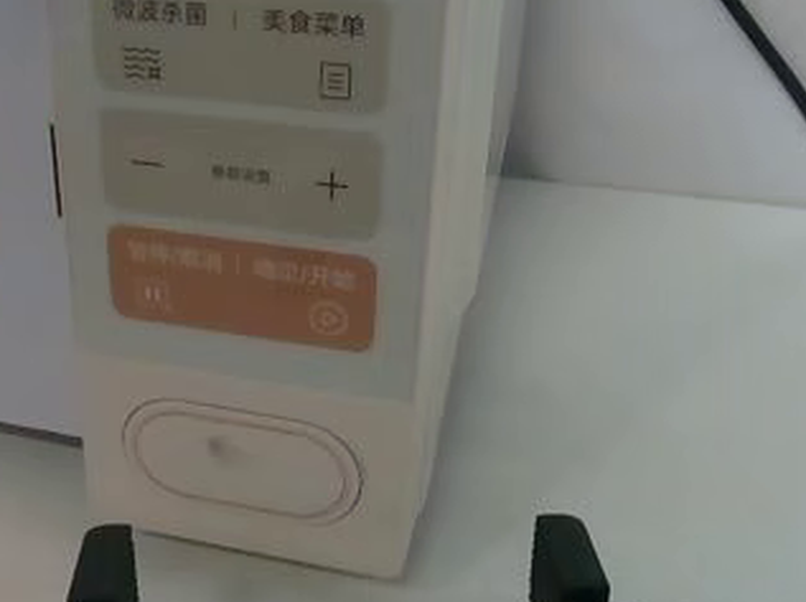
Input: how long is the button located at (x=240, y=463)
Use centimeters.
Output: 5.7
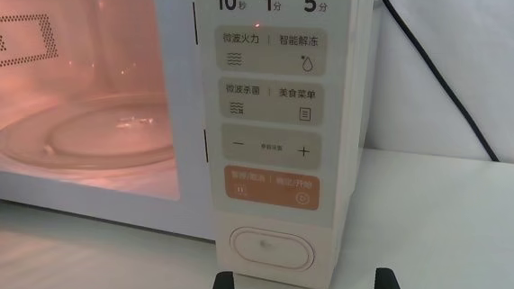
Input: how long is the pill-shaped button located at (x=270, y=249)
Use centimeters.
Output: 5.7
